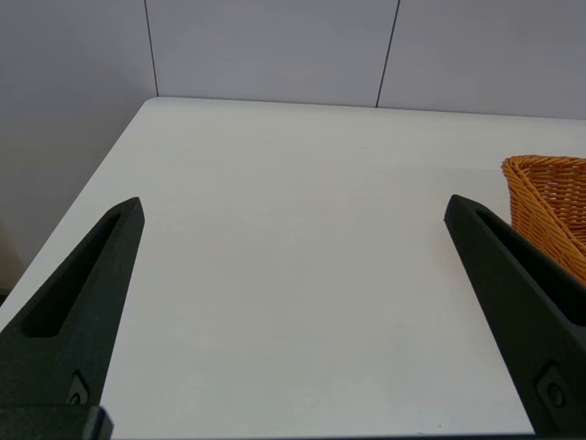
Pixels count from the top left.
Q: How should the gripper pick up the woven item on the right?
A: Grip it gently by its rim so the weave isn't crushed or bent.
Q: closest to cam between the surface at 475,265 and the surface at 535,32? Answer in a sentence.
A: The surface at 475,265 is closer.
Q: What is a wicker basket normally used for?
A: Holding or carrying things
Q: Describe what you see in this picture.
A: Two dark gripper fingers reach over a mostly empty white table, with part of a brown woven item at the right edge and grey panels behind.
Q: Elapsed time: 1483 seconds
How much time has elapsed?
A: The elapsed time is 1483 seconds.
